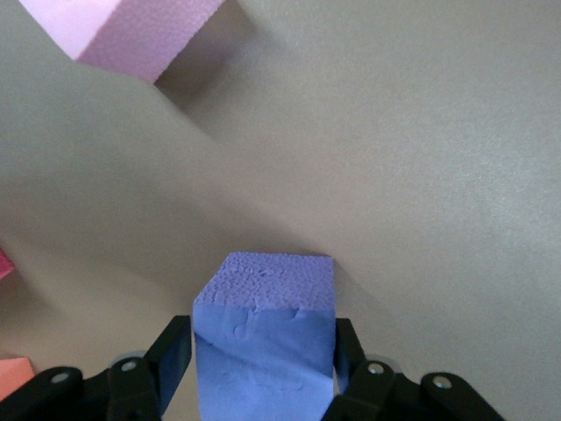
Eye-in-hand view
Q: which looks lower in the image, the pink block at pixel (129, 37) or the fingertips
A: the fingertips
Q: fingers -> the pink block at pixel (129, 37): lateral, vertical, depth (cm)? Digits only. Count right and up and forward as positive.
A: -4.9, +13.3, -2.3
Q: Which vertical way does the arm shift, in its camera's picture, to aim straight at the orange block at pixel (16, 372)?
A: down
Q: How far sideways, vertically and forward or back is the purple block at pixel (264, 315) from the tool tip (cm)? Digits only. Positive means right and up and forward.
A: +0.3, +2.6, -3.0
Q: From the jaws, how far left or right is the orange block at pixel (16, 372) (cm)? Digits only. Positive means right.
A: -16.6
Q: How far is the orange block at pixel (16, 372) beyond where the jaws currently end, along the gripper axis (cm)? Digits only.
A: 5.5
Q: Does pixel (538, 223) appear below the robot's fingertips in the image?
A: no
